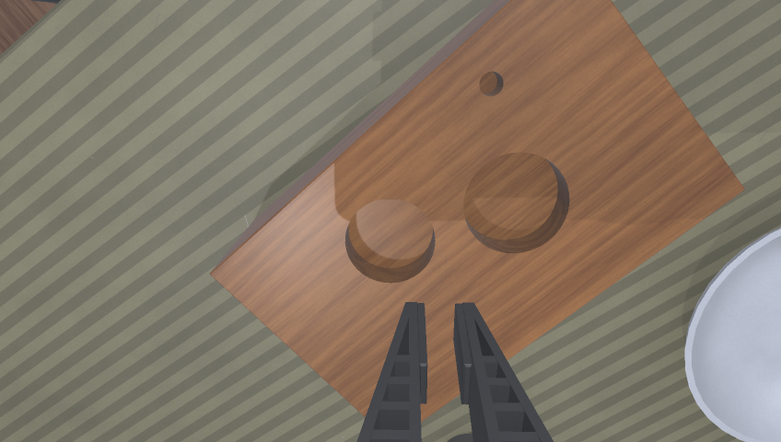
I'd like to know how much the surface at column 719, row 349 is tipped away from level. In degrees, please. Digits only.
18
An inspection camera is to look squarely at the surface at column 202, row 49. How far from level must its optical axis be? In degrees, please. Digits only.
90
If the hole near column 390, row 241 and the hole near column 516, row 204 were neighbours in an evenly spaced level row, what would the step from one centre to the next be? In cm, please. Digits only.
4
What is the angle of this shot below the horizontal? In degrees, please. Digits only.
72
